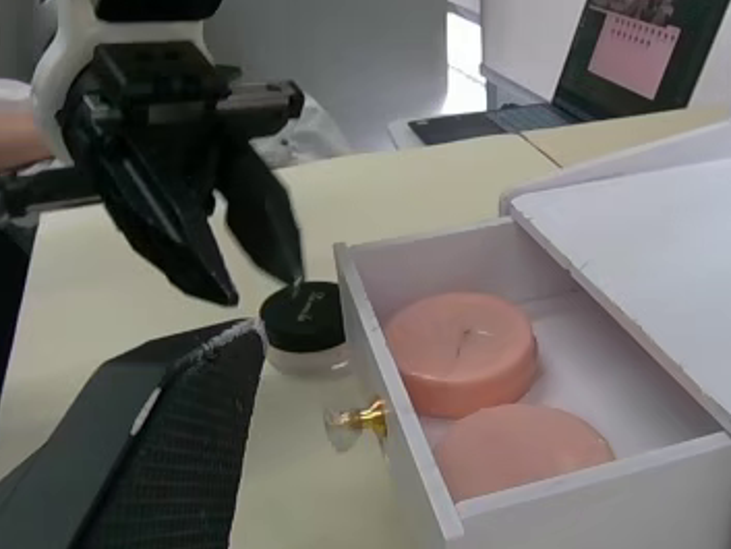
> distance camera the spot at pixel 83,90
11.0 inches
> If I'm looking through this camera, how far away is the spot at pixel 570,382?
11.0 inches
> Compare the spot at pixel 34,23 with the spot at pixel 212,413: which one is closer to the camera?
the spot at pixel 212,413
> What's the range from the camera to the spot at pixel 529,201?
11.8 inches
